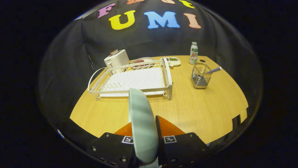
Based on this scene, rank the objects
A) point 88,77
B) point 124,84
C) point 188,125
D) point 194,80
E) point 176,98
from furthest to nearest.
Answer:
point 88,77 → point 124,84 → point 194,80 → point 176,98 → point 188,125

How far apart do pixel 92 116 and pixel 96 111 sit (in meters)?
0.041

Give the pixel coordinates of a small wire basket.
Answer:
(199, 78)

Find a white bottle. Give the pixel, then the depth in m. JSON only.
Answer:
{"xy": [194, 53], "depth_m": 0.403}

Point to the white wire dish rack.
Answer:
(132, 80)

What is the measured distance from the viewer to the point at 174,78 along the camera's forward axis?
38.7cm

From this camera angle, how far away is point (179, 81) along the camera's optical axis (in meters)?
0.356

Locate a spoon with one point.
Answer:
[213,70]

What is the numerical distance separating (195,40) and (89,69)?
1.366 meters

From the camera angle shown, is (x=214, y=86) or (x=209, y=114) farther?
(x=214, y=86)

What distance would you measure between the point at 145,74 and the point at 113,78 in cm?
21.8

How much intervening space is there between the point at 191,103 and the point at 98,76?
75.6cm

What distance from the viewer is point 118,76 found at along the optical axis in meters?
0.477

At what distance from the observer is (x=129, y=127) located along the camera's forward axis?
0.096 meters

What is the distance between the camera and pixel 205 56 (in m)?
0.702

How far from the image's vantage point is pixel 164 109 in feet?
0.825

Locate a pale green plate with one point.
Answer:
[142, 123]

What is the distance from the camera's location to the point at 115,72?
19.84 inches

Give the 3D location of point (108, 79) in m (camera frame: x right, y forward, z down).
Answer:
(-0.296, 0.477, -0.063)

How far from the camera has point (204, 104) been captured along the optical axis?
228 millimetres

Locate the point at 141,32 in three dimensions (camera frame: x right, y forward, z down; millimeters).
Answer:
(-98, 580, -638)

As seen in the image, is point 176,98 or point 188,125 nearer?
point 188,125

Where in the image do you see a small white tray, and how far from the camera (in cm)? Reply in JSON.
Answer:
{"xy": [173, 62], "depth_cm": 52.3}
